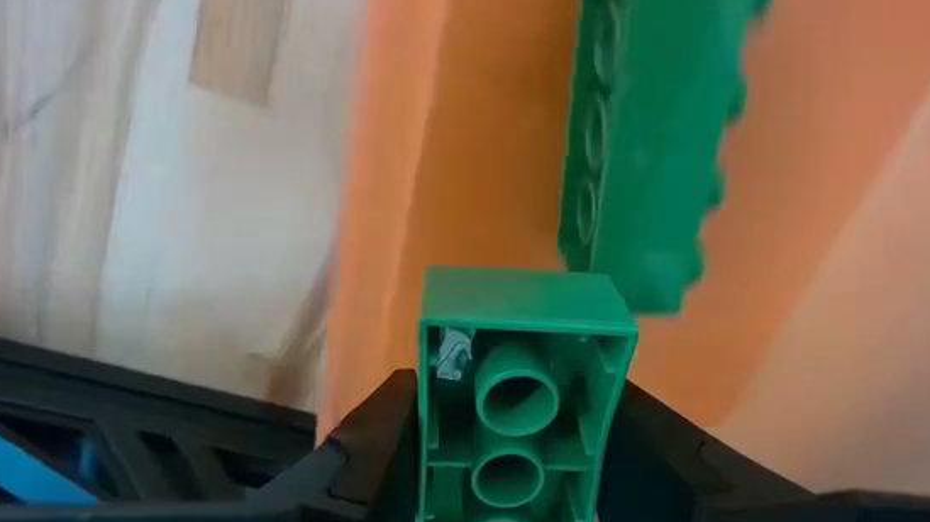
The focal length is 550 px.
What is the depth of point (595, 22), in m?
0.10
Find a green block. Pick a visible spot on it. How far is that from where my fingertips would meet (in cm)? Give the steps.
Where the fingertips would meet: at (503, 399), depth ≈ 11.0 cm
Green block: at (514, 422), depth ≈ 8.7 cm
Ahead = object depth − fingertip depth = 8.7 − 11.0 = -2.3 cm
Right of the fingertips ≈ 0.0 cm
Down from the fingertips ≈ 0.0 cm
Total distance = √(ahead² + right² + down²) = √((-2.3)² + 0.0² + 0.0²) = 2.3 cm
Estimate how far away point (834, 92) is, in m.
0.12
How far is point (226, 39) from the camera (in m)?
0.11
